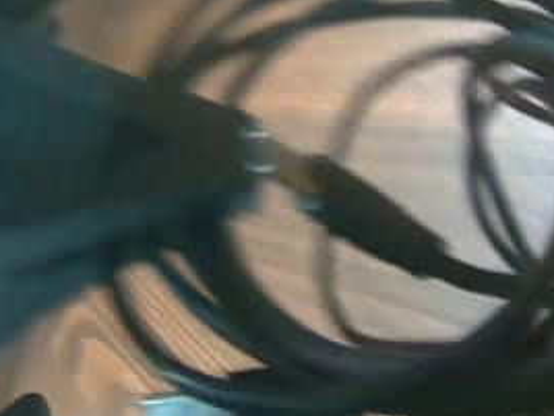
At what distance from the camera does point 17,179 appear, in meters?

~0.109 m

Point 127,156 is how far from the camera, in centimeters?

~11.3 cm

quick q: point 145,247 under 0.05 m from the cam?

no

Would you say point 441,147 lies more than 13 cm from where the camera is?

yes

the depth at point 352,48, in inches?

~14.7 in

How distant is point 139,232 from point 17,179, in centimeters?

~2.2 cm

